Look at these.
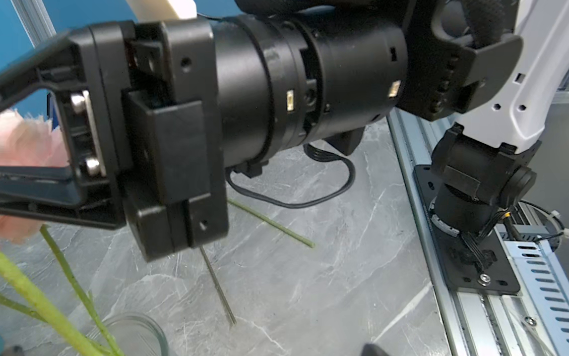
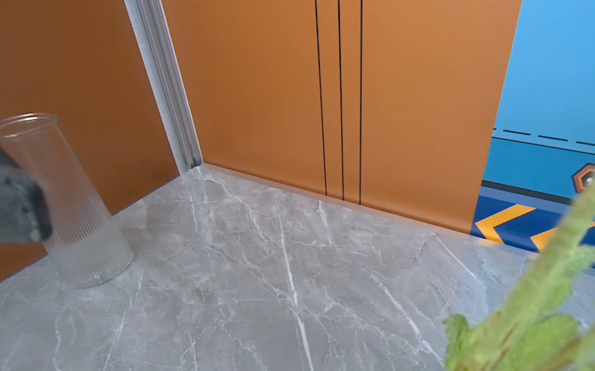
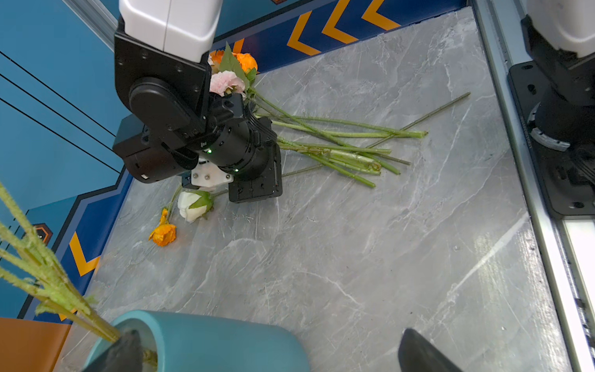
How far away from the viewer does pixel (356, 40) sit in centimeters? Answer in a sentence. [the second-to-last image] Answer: Pixel (356, 40) sits about 52.0 centimeters away.
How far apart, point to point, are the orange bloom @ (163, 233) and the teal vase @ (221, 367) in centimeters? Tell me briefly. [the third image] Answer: Approximately 34.1 centimeters.
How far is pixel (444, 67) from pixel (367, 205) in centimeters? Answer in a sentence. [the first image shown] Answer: It comes to 40.0 centimeters.
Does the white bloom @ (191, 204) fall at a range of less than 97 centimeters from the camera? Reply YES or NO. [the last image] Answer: YES.
